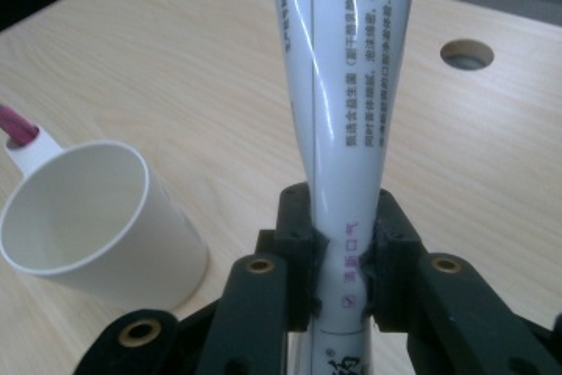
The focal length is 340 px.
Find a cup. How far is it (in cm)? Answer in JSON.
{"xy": [97, 233], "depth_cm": 22.8}
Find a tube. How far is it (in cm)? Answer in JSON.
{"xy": [348, 77], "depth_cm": 7.1}
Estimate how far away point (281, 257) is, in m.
0.07
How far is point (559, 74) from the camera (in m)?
0.31
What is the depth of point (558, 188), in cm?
24.8
